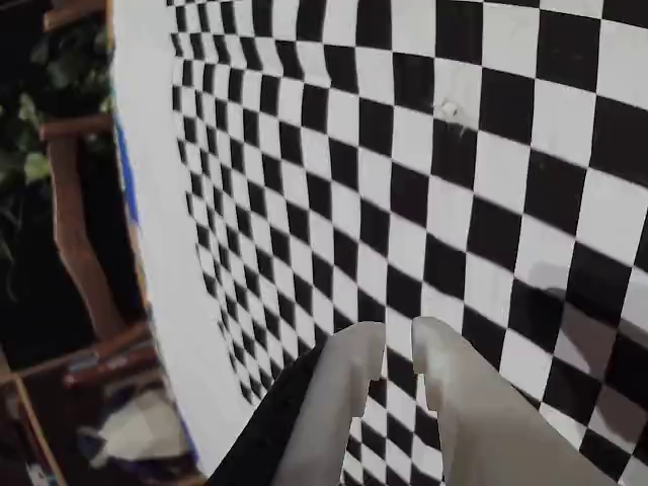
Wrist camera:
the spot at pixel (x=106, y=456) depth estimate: 121.0 cm
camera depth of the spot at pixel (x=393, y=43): 18.0 cm
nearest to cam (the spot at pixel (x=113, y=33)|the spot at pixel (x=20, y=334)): the spot at pixel (x=113, y=33)
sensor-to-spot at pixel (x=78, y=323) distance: 90.3 cm
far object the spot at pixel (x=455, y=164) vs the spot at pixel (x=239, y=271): the spot at pixel (x=239, y=271)
